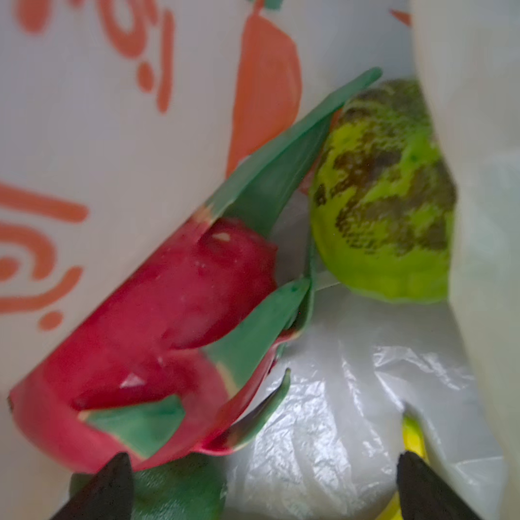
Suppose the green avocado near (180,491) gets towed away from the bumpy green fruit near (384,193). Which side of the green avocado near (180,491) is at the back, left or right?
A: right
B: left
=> A: right
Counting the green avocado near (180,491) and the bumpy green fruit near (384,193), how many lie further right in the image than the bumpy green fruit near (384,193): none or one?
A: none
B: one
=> A: none
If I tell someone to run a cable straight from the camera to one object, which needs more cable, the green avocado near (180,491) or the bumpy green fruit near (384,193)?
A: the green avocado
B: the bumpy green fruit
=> A: the green avocado
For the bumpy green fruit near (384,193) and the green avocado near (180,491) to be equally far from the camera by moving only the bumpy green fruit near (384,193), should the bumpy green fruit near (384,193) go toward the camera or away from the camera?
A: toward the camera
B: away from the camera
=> B: away from the camera
